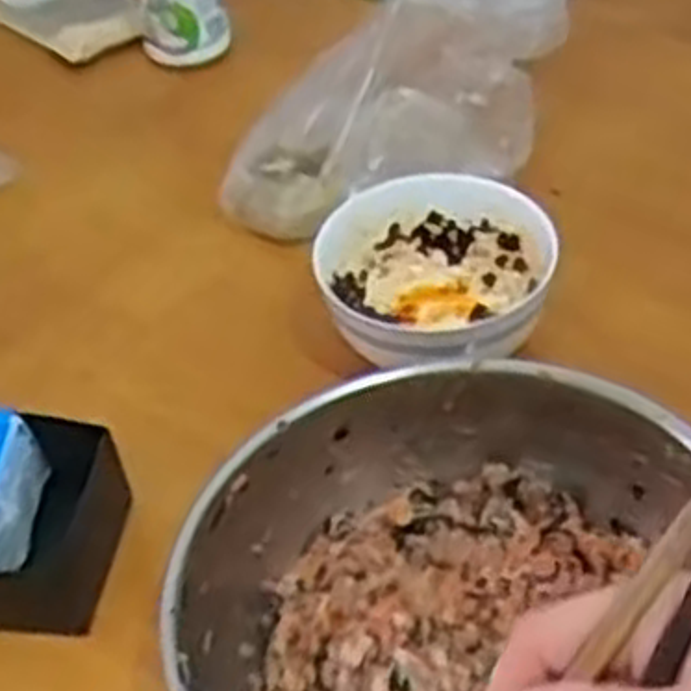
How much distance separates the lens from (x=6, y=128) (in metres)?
0.87

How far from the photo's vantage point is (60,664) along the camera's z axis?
596 millimetres

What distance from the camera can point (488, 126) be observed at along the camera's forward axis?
2.564 ft

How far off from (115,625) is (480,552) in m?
0.17

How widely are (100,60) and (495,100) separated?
29.6 cm

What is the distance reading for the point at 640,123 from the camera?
2.814 ft

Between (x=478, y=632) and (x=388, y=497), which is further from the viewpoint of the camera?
(x=388, y=497)

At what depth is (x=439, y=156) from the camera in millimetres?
787

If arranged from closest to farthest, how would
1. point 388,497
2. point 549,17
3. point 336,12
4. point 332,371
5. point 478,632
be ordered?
point 478,632 < point 388,497 < point 332,371 < point 549,17 < point 336,12

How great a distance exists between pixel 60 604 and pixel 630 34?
0.58 m

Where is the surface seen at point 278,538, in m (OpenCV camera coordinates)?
(-0.030, 0.087, 0.592)

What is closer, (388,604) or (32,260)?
(388,604)

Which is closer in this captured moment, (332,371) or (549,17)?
(332,371)

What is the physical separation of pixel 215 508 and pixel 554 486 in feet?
0.54

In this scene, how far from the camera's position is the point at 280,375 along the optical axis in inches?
28.10

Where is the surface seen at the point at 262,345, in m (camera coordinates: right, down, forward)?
(-0.045, 0.000, 0.727)

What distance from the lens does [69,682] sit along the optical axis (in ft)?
1.93

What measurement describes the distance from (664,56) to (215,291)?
0.38m

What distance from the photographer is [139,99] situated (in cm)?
88.3

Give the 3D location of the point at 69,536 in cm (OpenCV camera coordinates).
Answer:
(-12.9, 9.0, 62.3)

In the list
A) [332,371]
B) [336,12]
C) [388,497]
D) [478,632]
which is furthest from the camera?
[336,12]

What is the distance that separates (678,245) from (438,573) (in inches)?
12.29

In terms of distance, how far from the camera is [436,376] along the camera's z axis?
582 mm
